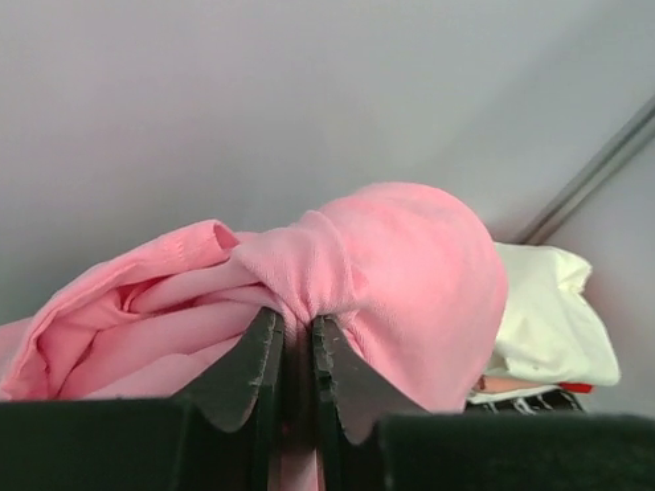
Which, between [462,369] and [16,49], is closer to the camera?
[462,369]

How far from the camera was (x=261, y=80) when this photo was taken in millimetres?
400

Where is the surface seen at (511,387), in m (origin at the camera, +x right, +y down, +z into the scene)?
(0.243, 0.188, 0.686)

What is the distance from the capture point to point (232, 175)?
1.575ft

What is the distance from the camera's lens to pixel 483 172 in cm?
65.7

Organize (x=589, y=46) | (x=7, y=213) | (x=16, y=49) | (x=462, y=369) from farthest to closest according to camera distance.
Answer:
1. (x=589, y=46)
2. (x=7, y=213)
3. (x=16, y=49)
4. (x=462, y=369)

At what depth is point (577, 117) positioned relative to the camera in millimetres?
632

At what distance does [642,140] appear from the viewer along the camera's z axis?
2.306ft

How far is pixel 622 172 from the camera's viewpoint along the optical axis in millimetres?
738

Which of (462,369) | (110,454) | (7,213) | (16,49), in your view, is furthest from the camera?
(7,213)

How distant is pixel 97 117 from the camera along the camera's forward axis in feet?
1.209

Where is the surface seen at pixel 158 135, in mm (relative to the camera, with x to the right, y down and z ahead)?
(-135, -87, 406)

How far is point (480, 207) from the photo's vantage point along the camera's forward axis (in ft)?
2.412

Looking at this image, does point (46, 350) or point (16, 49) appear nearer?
point (46, 350)

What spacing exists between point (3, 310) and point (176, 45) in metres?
0.353

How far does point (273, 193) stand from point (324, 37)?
181 mm

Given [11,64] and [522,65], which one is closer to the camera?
[11,64]

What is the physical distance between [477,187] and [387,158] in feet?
0.606

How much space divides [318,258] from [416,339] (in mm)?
44

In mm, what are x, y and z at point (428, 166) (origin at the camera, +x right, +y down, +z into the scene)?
(115, -91, 597)

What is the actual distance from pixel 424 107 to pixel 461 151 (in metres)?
0.111

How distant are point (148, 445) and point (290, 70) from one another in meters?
0.398

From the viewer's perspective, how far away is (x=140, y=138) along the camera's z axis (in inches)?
15.78
